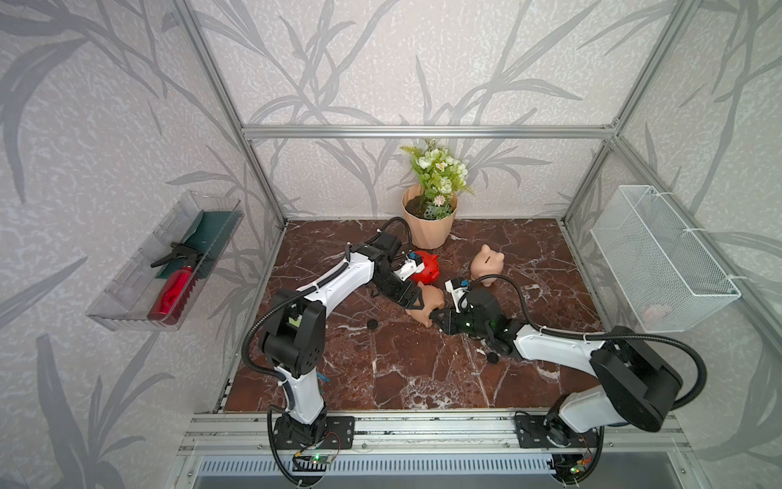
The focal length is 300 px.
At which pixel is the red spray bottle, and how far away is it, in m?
(181, 291), 0.579 m
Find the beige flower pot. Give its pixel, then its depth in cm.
(430, 220), 98.0 cm
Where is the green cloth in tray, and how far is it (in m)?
(209, 231), 0.763 m
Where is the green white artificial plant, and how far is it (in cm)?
(440, 184), 94.0 cm
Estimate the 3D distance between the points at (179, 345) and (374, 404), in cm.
50.9
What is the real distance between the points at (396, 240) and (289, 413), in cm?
44.8
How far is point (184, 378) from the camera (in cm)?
75.2
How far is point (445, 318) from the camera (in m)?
0.788
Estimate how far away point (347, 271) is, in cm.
59.3
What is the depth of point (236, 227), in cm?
77.3
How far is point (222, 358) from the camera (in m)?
0.899
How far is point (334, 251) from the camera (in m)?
1.129
